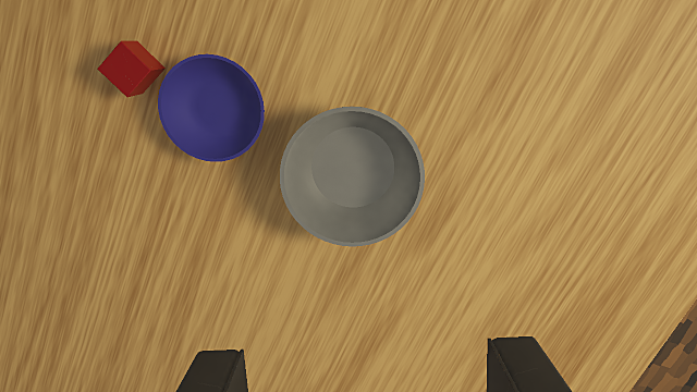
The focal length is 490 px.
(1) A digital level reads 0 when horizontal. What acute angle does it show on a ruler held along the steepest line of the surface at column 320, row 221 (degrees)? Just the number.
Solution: 66
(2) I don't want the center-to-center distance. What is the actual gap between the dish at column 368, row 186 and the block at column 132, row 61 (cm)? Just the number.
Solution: 13.6
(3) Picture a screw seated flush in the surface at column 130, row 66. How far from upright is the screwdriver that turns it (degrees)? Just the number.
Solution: 0
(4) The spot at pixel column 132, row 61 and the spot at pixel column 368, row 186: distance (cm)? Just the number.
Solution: 24.2
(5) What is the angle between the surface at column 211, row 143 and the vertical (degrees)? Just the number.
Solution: 45
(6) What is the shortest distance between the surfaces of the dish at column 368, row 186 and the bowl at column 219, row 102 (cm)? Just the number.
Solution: 3.1
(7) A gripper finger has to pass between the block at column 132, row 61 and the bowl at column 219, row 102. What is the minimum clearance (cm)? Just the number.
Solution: 1.1
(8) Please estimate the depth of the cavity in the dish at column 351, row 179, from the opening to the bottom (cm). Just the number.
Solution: 4.2
